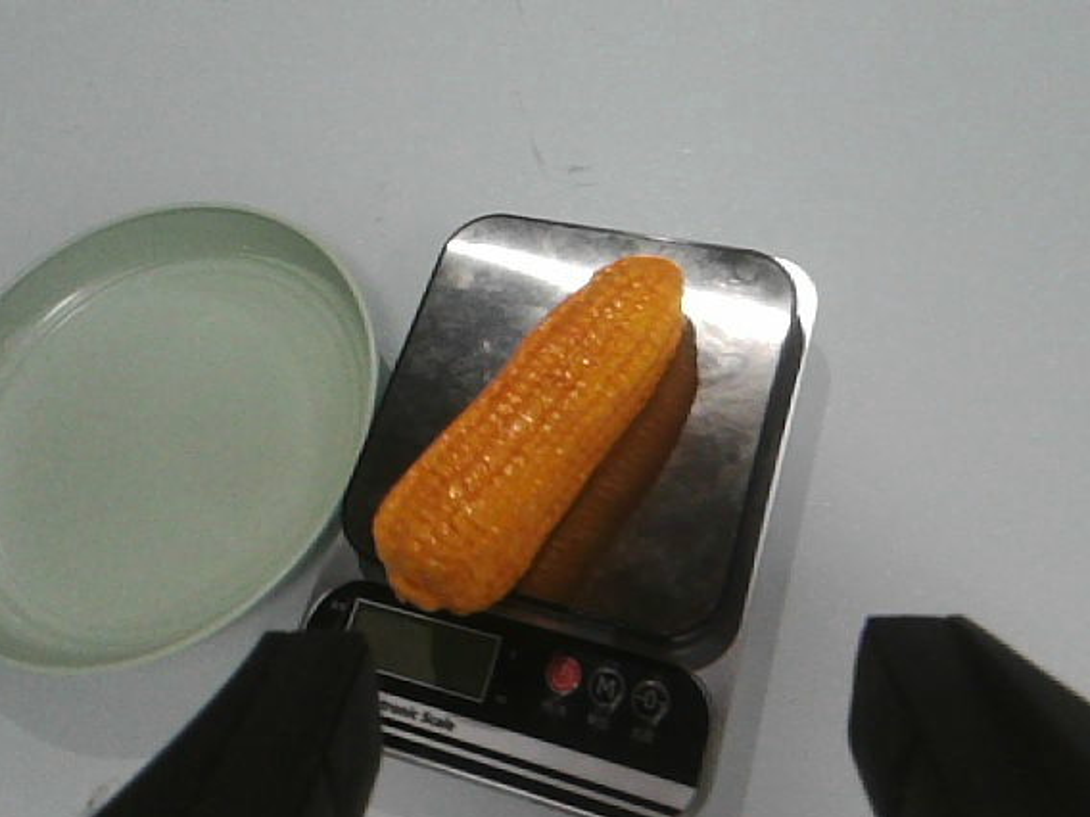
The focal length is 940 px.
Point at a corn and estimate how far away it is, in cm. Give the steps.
Pixel: (469, 516)
Opposite edges: (401, 597), (680, 272)
Size in pixels = √((680 − 401)² + (597 − 272)²) = 428 px
True size ≈ 13.5 cm
Depth = focal length × true size / size in pixels = 940 × 13.5 / 428 = 29.6 cm
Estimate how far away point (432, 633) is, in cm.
31.5
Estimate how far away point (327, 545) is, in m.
0.34
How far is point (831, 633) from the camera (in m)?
0.31
